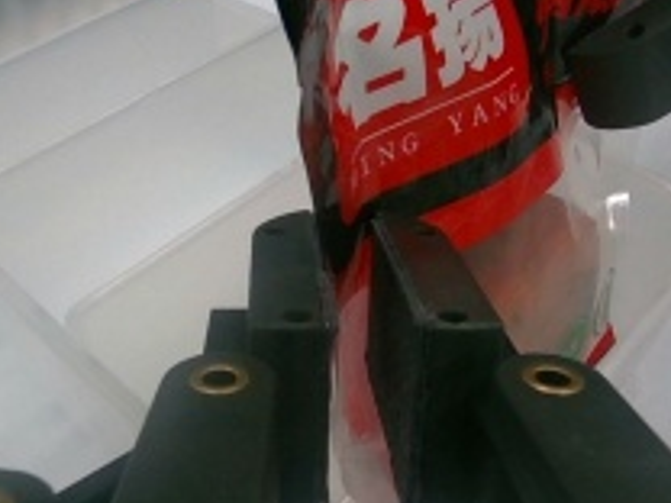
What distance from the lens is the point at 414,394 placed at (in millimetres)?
74

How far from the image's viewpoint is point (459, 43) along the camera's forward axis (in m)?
0.107

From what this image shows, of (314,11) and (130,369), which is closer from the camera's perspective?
(314,11)

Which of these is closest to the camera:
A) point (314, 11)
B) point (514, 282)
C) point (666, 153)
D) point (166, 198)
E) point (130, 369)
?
point (314, 11)

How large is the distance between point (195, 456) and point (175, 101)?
0.559 ft

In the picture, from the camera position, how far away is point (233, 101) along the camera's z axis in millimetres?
232

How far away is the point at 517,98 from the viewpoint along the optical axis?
0.370 feet

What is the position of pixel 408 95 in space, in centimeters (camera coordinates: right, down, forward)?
(1.0, -2.2, 10.0)

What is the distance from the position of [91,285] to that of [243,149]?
71mm

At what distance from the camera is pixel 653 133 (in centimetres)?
28.9

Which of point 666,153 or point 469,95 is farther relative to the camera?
point 666,153

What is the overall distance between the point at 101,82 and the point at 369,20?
0.564 ft

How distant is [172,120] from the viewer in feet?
0.703

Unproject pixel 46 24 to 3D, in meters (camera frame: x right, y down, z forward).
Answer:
(-0.105, -0.082, 0.253)

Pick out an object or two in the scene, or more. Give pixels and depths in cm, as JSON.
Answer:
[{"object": "translucent plastic bin", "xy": [14, 85], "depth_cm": 21.8}]

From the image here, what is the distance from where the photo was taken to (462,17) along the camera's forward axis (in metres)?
0.106

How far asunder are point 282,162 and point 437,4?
0.167 metres

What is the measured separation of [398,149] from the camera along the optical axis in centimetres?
10.2
